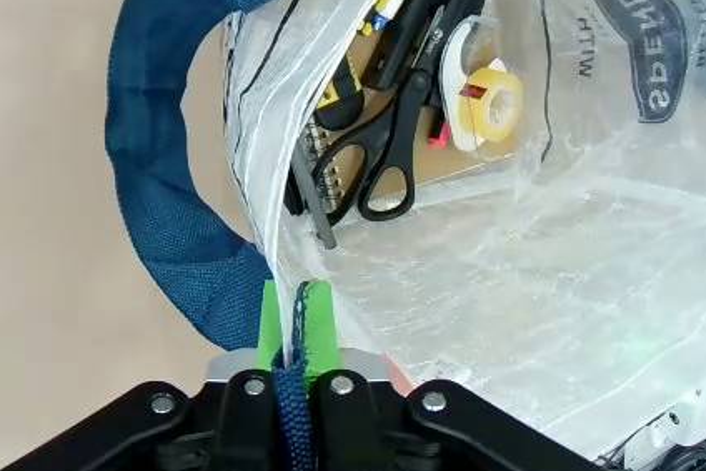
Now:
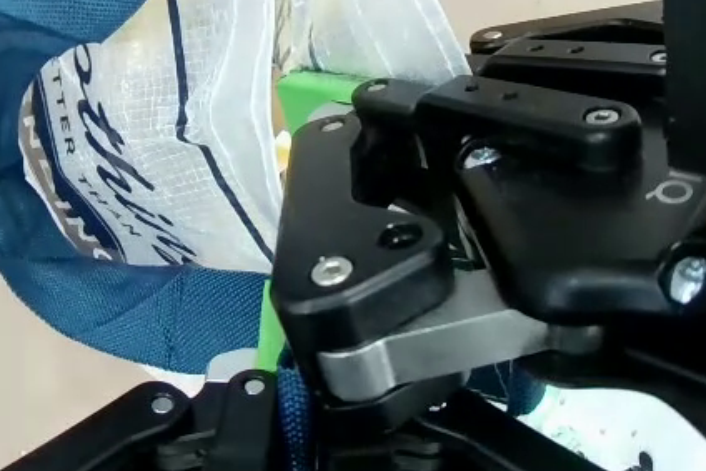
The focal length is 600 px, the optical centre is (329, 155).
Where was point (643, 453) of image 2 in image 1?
out of view
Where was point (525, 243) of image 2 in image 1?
on the gripper
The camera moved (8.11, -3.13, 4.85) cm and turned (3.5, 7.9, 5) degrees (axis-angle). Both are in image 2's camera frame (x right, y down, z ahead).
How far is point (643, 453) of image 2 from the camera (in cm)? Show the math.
Match in image 1: out of view, so can't triangulate
Depth ~ 56.8 cm
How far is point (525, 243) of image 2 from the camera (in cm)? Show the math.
Match in image 1: it moves with the camera, so can't triangulate
Depth ~ 6.8 cm
